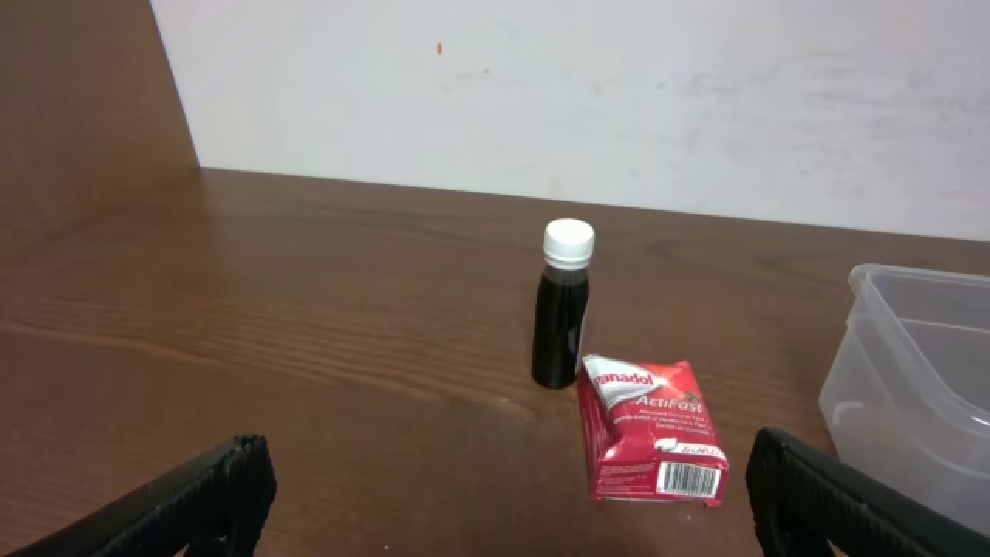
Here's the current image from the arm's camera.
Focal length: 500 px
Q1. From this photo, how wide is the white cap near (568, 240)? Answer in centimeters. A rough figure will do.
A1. It measures about 3 cm.

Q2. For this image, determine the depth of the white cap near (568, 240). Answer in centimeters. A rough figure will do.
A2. The white cap near (568, 240) sits about 30 cm away.

